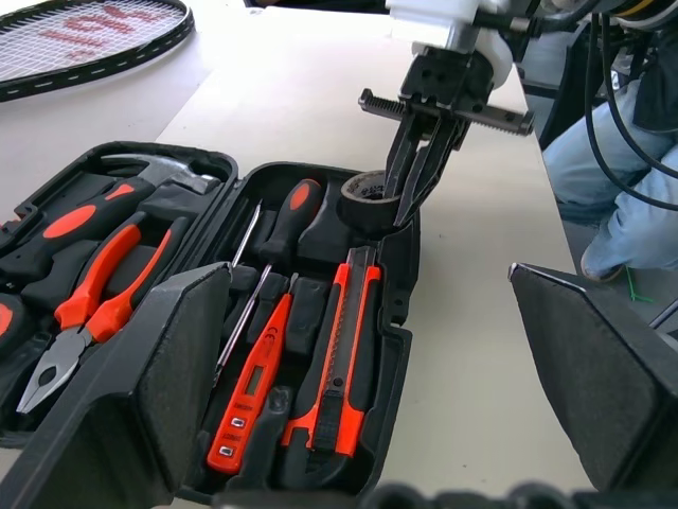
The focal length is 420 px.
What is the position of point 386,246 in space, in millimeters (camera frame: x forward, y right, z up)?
(287, 32, 6)

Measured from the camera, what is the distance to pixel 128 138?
17.03 inches

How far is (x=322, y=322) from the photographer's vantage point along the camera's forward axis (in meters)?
0.252

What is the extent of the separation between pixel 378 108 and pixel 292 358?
180mm

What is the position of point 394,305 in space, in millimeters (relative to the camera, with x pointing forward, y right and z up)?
(250, 33, -30)

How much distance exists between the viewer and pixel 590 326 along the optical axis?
7.1cm

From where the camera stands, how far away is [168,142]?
1.397ft

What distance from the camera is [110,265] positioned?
0.274 m

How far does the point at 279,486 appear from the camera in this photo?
0.192m

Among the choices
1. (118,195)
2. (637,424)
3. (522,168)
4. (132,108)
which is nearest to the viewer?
(637,424)

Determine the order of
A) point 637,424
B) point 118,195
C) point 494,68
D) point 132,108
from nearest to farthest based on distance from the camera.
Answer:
1. point 637,424
2. point 494,68
3. point 118,195
4. point 132,108

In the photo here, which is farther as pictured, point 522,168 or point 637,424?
point 522,168

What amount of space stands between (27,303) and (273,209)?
0.565ft

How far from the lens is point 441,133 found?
25.6 cm

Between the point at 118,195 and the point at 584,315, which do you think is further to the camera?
the point at 118,195

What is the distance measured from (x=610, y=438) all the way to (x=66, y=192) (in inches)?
14.82

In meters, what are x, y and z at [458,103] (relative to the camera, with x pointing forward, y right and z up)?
(0.240, 0.069, 0.088)

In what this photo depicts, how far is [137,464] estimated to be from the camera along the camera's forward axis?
0.063 m

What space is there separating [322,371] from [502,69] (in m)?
0.205

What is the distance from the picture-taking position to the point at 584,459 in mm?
74

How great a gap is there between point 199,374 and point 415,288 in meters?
0.230

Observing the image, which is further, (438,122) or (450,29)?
(438,122)

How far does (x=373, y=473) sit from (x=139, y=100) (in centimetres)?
48.4
